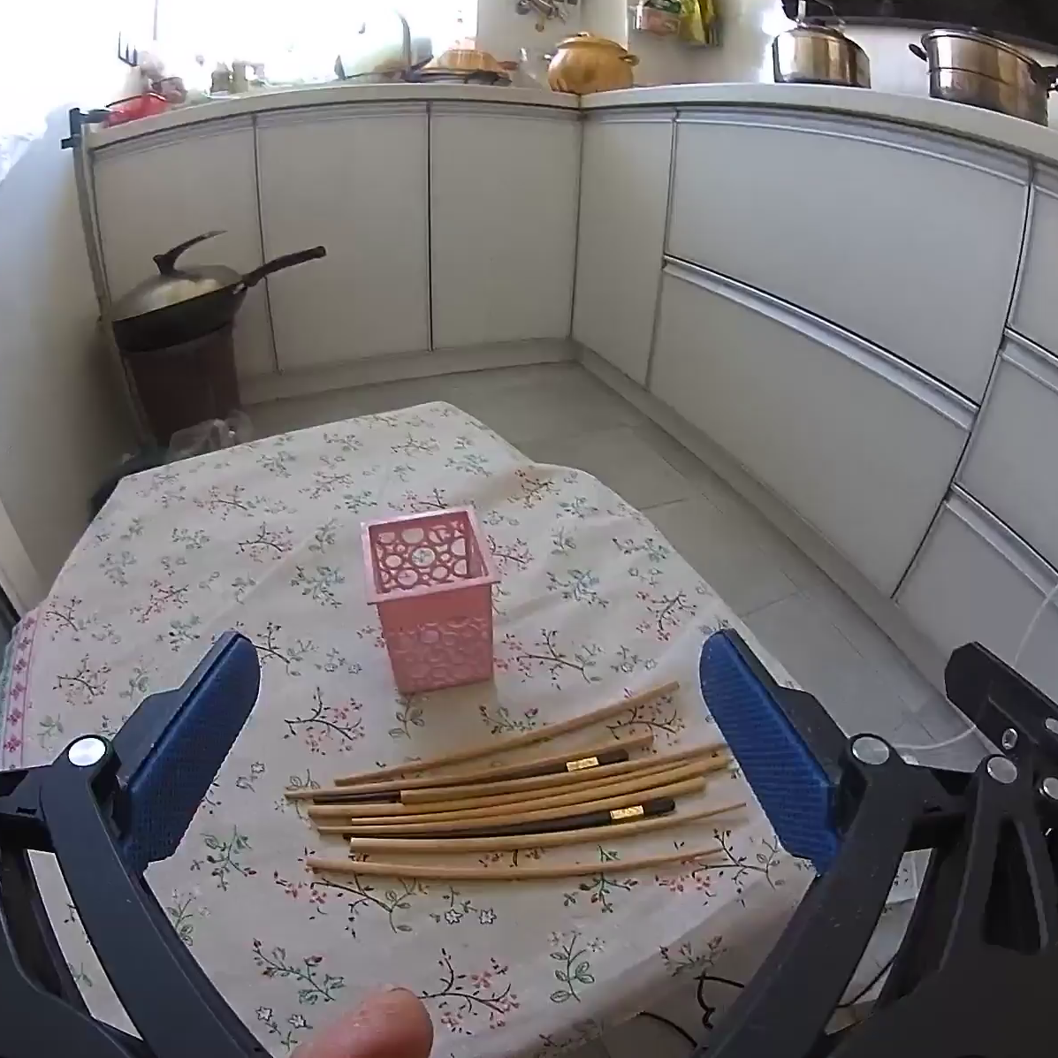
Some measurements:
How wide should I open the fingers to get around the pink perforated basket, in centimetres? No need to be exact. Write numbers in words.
seven centimetres

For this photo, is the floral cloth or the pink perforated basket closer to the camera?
the pink perforated basket

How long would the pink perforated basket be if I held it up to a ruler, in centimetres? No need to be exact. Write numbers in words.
twelve centimetres

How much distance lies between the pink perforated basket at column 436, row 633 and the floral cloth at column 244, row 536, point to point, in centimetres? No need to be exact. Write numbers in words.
twenty-six centimetres

